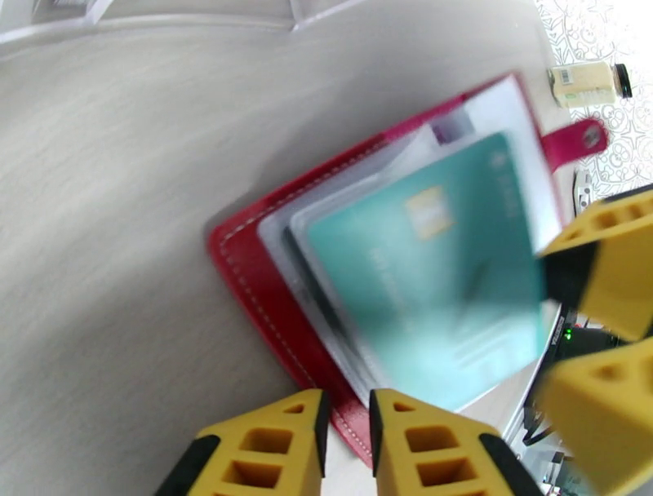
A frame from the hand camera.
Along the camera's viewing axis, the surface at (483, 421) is one hundred ninety-four millimetres out.
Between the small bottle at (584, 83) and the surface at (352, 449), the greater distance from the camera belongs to the small bottle at (584, 83).
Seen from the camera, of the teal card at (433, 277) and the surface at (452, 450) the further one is the teal card at (433, 277).
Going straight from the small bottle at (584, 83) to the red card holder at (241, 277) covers four hundred one millimetres.
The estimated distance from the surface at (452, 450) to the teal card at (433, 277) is forty-two millimetres.
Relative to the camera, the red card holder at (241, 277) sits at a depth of seventy-eight millimetres.
